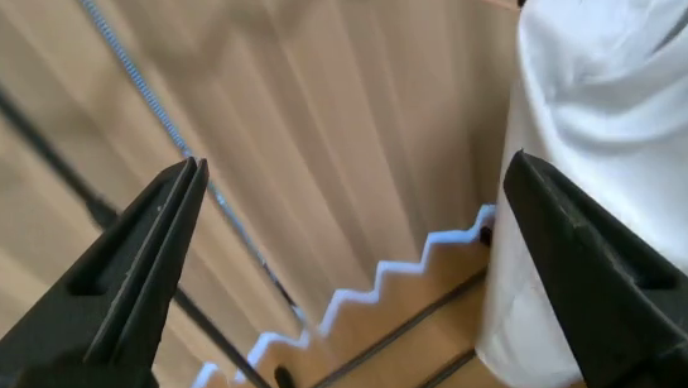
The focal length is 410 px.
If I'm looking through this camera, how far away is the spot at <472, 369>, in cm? 105.4 cm or so.
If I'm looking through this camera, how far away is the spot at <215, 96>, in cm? 79.3 cm or so.
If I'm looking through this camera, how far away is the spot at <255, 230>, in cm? 94.1 cm or so.
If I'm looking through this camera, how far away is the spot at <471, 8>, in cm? 91.1 cm or so.
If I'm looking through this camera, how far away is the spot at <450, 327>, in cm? 114.5 cm or so.
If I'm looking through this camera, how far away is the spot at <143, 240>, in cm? 11.4 cm or so.
